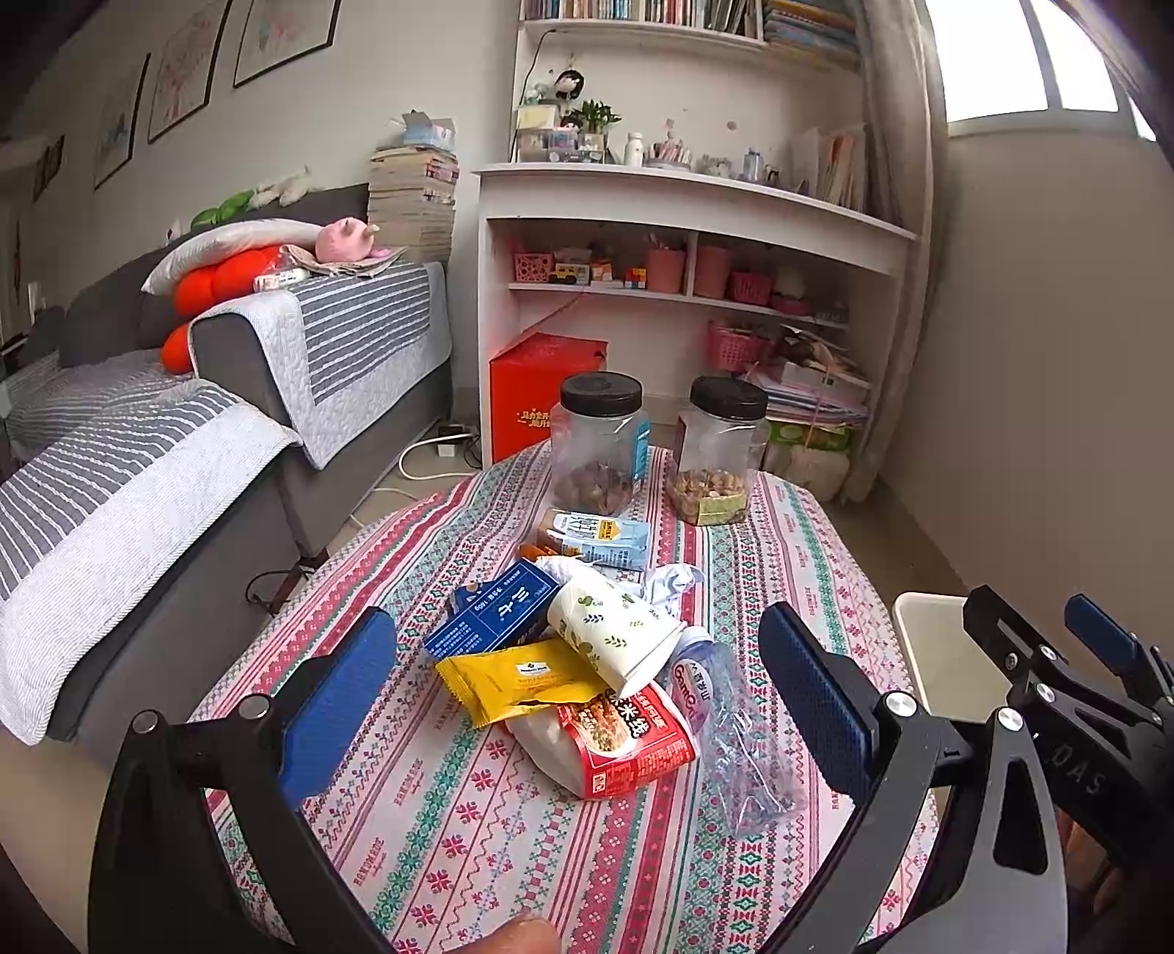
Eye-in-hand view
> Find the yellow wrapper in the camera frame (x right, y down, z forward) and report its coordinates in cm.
(-3.7, 13.2, 28.2)
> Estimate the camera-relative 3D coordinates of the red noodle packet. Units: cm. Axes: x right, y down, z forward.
(3.0, 16.7, 25.7)
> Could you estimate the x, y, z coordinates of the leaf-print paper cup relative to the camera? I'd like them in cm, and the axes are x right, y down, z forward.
(2.3, 9.3, 28.0)
